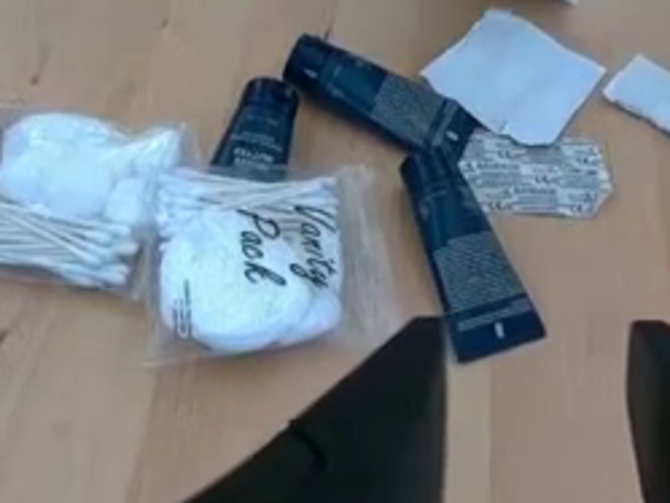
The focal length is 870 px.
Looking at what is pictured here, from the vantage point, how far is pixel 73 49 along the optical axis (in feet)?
1.556

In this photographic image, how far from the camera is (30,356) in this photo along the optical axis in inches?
14.84

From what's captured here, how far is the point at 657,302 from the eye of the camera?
41.6 cm

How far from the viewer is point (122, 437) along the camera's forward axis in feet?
1.183

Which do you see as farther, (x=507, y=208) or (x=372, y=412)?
(x=507, y=208)

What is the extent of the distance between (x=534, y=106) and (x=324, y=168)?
0.417ft

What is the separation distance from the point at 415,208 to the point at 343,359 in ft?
0.271

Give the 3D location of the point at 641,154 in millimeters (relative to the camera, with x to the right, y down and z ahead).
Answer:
(172, -54, 470)

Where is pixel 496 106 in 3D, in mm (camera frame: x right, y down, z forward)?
(90, -81, 475)

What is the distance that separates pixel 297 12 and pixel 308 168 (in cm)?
11.6

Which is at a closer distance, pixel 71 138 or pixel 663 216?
pixel 71 138

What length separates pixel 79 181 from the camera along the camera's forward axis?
1.305 feet

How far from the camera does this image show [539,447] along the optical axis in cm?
37.0

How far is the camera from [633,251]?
0.432m

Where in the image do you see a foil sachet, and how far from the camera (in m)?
(536, 181), 0.450 m

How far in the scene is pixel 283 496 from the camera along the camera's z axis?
6.5 cm

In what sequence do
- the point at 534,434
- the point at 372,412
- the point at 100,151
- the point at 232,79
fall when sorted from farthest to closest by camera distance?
the point at 232,79 → the point at 100,151 → the point at 534,434 → the point at 372,412

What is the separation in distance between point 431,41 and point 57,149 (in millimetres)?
216
